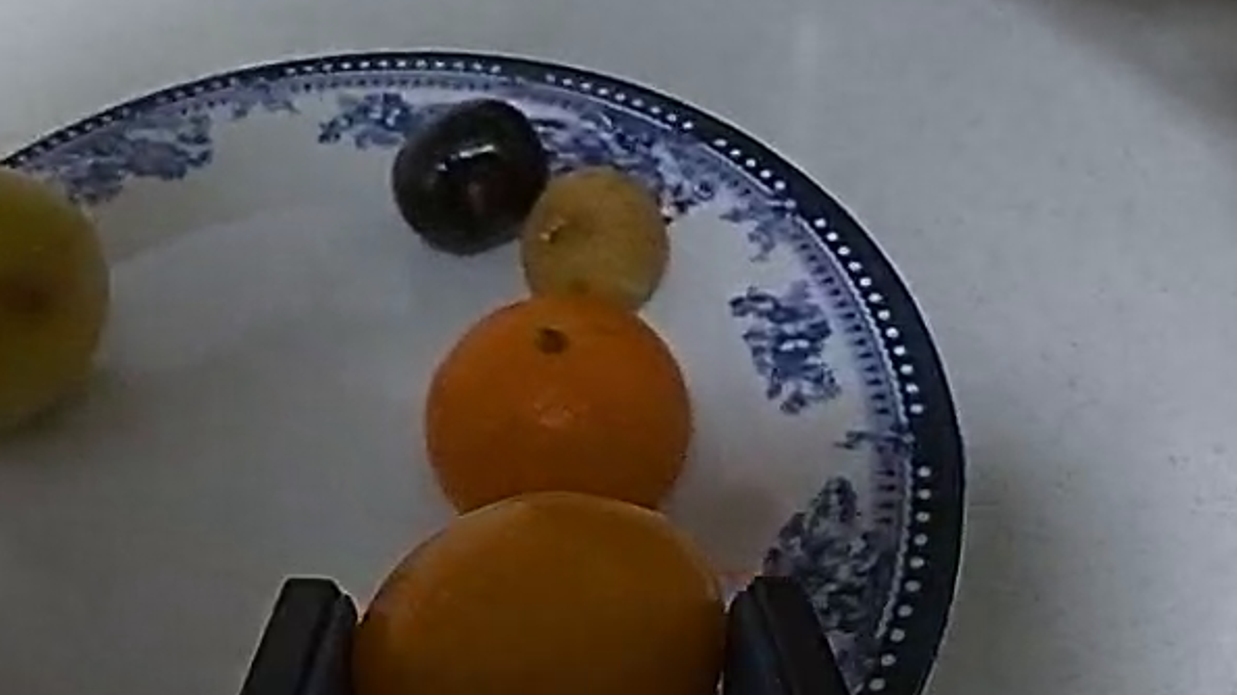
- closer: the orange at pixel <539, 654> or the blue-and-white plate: The orange
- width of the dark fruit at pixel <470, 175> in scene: 29 mm
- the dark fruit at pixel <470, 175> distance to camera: 238 mm
